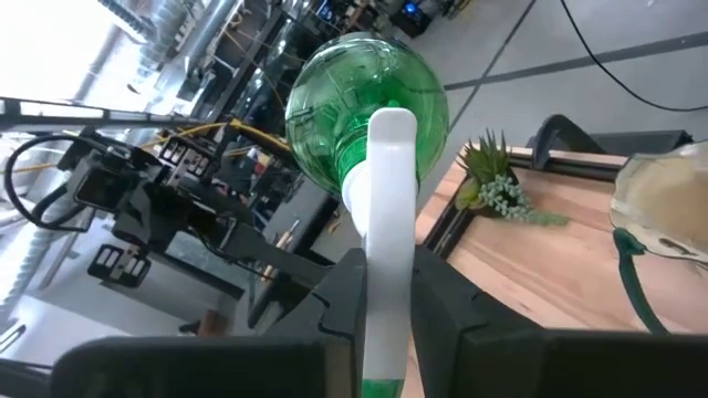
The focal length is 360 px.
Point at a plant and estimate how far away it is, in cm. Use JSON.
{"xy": [485, 160], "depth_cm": 57.4}
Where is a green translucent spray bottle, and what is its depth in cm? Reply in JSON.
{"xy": [367, 104], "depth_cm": 16.0}
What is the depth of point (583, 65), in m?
1.962
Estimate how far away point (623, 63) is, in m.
1.728
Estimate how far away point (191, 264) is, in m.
5.326
